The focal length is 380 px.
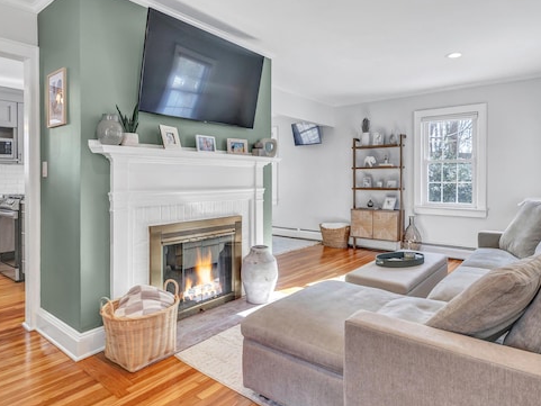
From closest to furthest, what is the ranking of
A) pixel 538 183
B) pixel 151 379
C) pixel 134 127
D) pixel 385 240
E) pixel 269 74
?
pixel 151 379, pixel 134 127, pixel 269 74, pixel 538 183, pixel 385 240

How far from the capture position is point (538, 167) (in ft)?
15.6

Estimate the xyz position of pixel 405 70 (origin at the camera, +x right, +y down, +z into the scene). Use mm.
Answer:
(1560, -1539, 4405)

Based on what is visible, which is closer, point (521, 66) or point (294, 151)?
point (521, 66)

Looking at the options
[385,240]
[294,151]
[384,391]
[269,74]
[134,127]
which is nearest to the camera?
[384,391]

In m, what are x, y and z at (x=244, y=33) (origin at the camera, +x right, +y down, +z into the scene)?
(-0.23, -1.46, 3.22)

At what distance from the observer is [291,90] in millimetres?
5392

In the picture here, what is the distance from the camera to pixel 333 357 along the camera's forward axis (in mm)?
1571

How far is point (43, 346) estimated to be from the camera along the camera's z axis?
2.46m

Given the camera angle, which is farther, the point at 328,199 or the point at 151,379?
the point at 328,199

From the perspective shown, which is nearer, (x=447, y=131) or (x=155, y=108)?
(x=155, y=108)

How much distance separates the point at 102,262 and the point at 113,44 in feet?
4.75

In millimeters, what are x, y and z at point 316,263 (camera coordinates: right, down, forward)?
(607, 805, 5028)

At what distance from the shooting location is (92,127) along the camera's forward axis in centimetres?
235

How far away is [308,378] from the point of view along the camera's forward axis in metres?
1.68

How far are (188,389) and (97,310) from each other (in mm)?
853

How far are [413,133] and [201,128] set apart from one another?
12.1 feet

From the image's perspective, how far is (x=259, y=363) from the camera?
188 cm

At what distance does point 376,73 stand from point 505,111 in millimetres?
1817

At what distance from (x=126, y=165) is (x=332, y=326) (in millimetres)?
1652

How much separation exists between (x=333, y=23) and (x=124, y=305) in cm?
264

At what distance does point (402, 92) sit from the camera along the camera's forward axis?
550 cm

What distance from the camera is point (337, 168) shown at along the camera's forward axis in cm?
643
